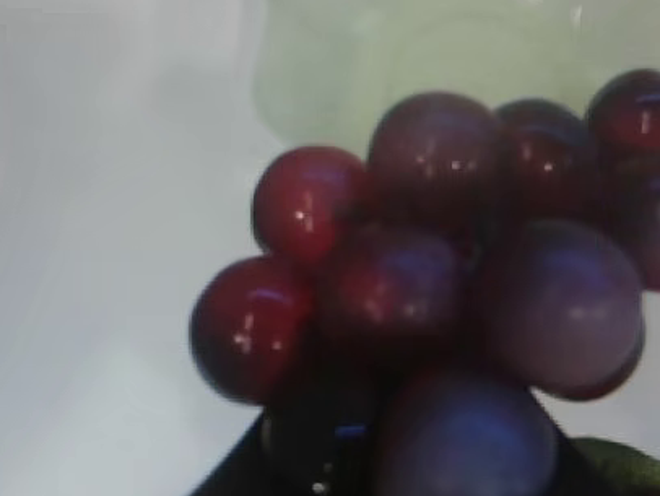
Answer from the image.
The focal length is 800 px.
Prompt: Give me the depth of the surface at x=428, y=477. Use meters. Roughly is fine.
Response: 0.08 meters

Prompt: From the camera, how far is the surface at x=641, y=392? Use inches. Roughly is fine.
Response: 14 inches

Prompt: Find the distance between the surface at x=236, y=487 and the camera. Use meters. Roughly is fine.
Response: 0.08 meters

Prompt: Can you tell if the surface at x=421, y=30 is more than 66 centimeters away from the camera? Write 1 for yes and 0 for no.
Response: 0

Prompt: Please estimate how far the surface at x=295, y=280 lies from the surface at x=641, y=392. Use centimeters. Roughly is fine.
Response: 30 centimeters

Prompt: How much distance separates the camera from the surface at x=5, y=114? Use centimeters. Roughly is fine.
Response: 40 centimeters

